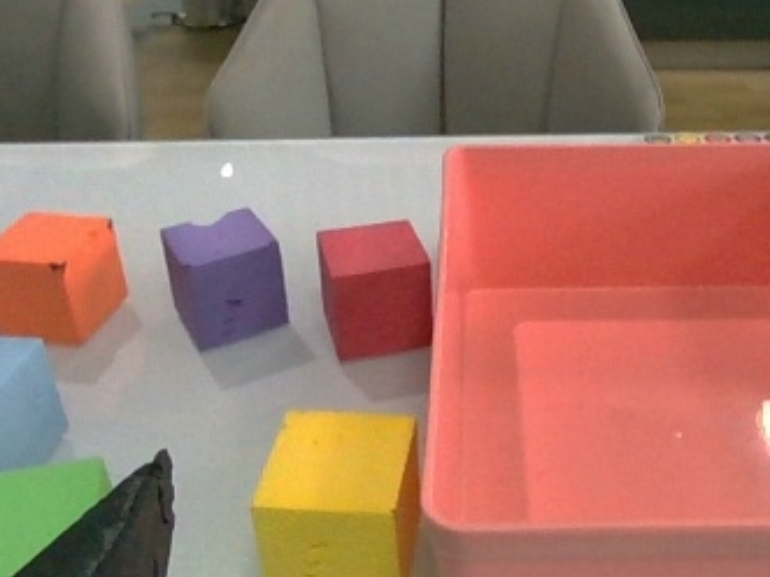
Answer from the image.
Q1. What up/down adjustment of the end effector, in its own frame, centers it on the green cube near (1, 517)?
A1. Down 20.1 cm.

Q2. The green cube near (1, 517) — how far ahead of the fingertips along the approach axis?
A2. Roughly 19.1 cm.

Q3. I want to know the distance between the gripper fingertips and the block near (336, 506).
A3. Roughly 28.9 cm.

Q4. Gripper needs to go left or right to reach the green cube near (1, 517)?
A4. Left.

